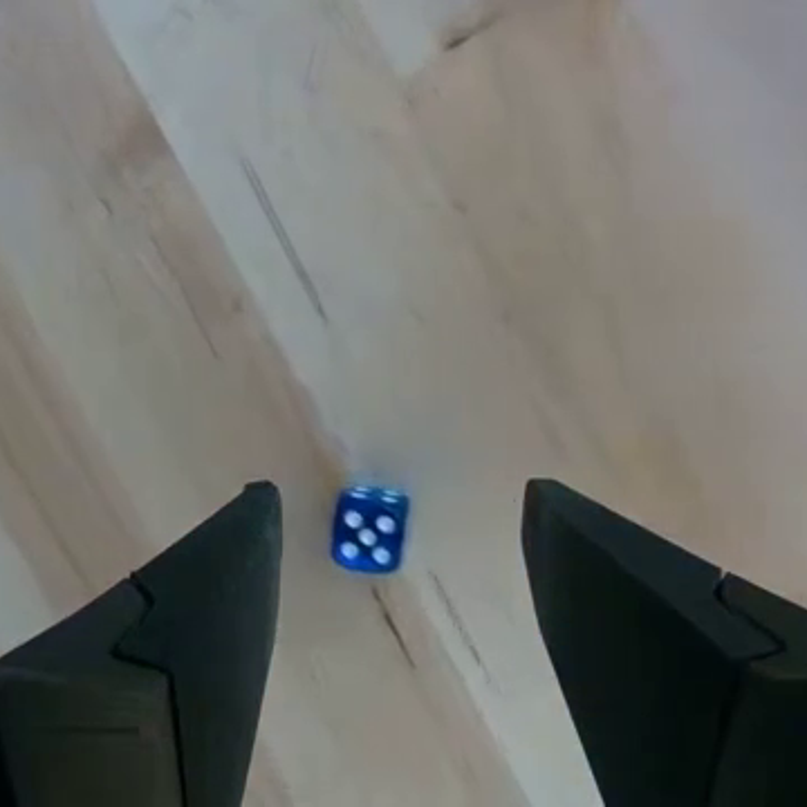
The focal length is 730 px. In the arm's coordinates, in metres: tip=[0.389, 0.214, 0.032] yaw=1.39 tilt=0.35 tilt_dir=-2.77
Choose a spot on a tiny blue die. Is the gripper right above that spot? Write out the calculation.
Tiny blue die: at (370, 532)
Where the gripper would land: (439, 482)
Error right in the image ~ -0.012 m
Error up in the image ~ -0.008 m
Image right, in the arm's axes = (cos(yaw), sin(yaw)) = (cos(1.39), sin(1.39)) = (0.180, 0.984)
Image up, in the arm's axes = (-sin(yaw), cos(yaw)) = (-0.984, 0.180)
Move = error right * image right + error up * image up = -0.012 * (0.180, 0.984) + (-0.008) * (-0.984, 0.180) = (0.006, -0.013) m
New position = tip + move = (0.389, 0.214) + (0.006, -0.013) = (0.395, 0.201) m
Length of the move = sqrt(0.006**2 + (-0.013)**2) = 0.014 m
Lined up (within 0.02 m)? 0.014 < 0.02, so yes
